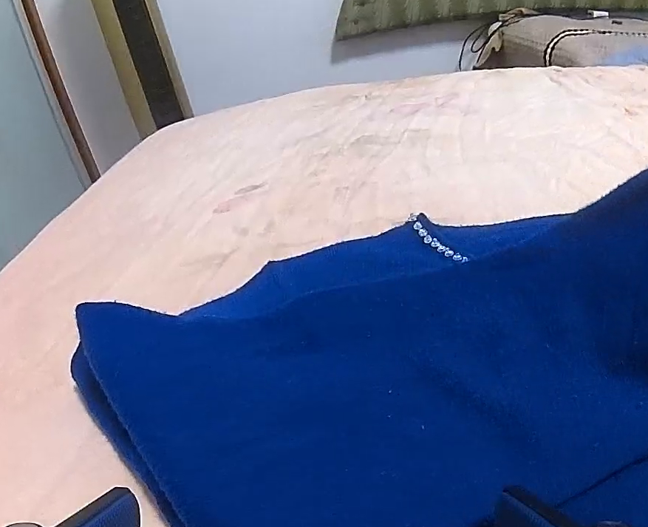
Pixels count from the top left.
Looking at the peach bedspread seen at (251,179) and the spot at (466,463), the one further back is the peach bedspread seen at (251,179).
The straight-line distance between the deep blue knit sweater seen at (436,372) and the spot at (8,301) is 327 mm.
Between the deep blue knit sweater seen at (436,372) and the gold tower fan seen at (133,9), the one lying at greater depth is the gold tower fan.
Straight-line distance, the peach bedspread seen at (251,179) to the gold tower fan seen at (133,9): 838 mm.
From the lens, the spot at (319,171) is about 432 mm away.
